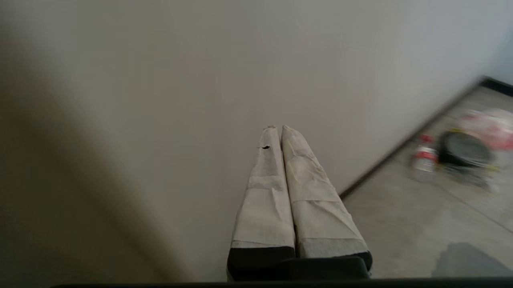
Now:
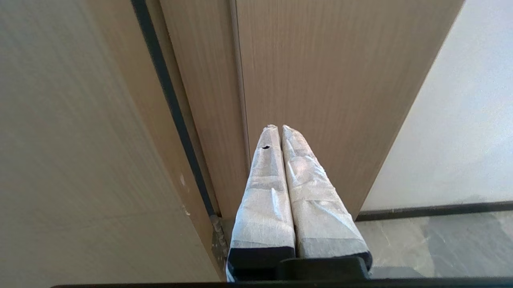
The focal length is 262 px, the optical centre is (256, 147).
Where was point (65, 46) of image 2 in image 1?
out of view
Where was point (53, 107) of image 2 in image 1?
out of view
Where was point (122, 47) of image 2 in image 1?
out of view
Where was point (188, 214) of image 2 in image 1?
out of view
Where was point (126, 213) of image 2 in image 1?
out of view
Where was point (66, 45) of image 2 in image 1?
out of view
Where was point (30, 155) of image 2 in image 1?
out of view
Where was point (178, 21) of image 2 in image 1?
out of view
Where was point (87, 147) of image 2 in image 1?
out of view
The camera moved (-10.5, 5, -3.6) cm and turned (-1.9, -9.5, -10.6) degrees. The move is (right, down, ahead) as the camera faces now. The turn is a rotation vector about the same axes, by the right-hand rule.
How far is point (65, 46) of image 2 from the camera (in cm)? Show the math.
Match in image 1: out of view, so can't triangulate
Estimated depth: about 17.0 cm
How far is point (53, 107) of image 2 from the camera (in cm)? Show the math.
Match in image 1: out of view, so can't triangulate
Estimated depth: about 20.4 cm
